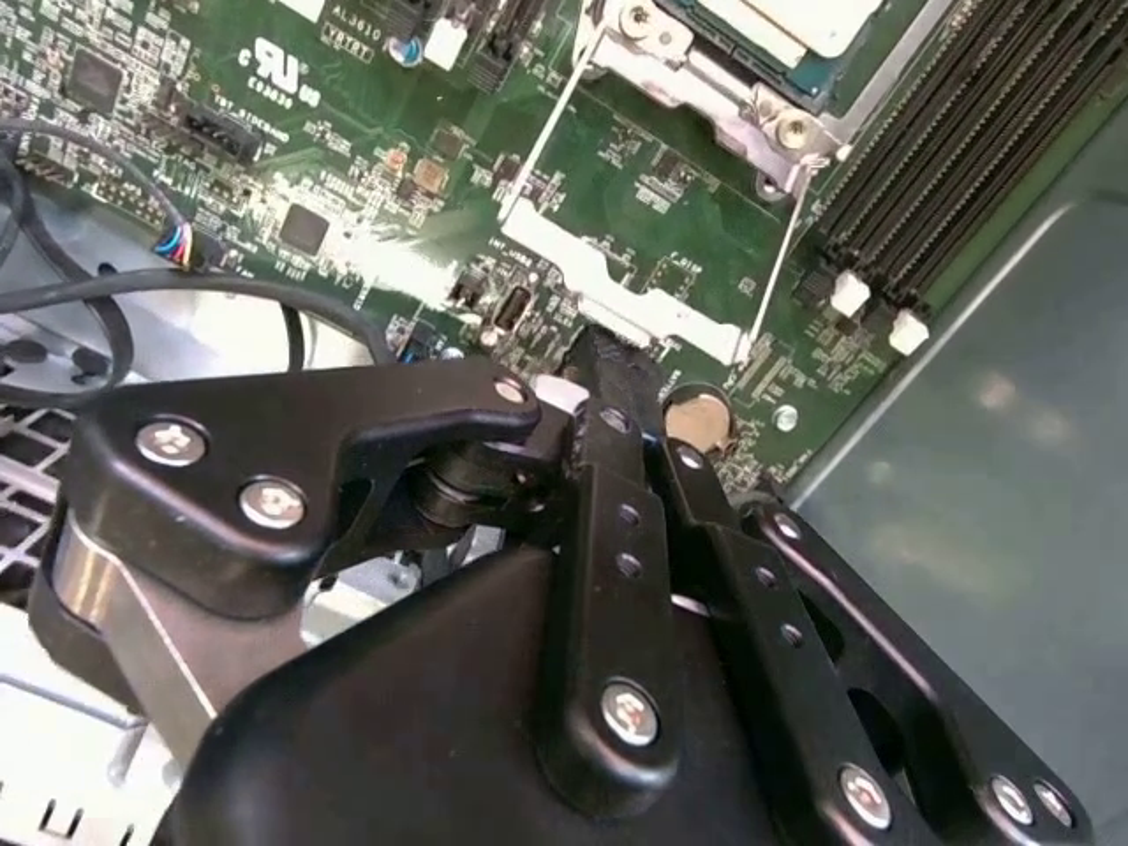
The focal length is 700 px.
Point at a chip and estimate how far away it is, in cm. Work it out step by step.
Position in the image: (304, 230)
Edge pixels: (285, 220), (323, 239)
Apparent size = sqrt((323 - 285)^2 + (239 - 220)^2) = 42 px
Actual size ≈ 1.1 cm
Depth = focal length * actual size / apparent size = 700 * 1.1 / 42 = 18.3 cm
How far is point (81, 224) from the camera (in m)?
0.197
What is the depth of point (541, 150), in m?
0.178
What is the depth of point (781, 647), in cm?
8.2
